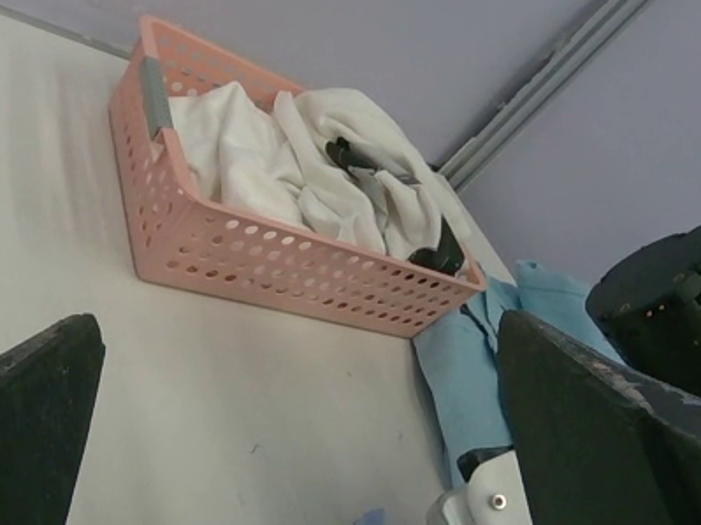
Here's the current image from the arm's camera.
Find the real distance, not the image one, between the spot at pixel (608, 489) and the spot at pixel (461, 223). -> roughly 48.3 centimeters
What depth does the camera see the spot at pixel (608, 489) at? -> roughly 9.8 centimeters
Which has more distance from the camera: the spot at pixel (484, 485) or the spot at pixel (427, 239)? -> the spot at pixel (427, 239)
Does the spot at pixel (461, 223) appear deeper in the image than the spot at pixel (547, 353)? Answer yes or no. -> yes
Give the depth of the spot at pixel (43, 345) relative to the camera. -> roughly 11.9 centimeters
Distance of the spot at pixel (424, 86) from the lens? -> roughly 86.2 centimeters
For the log: distance between the spot at pixel (427, 239) and the spot at pixel (43, 345)? -> roughly 43.1 centimeters
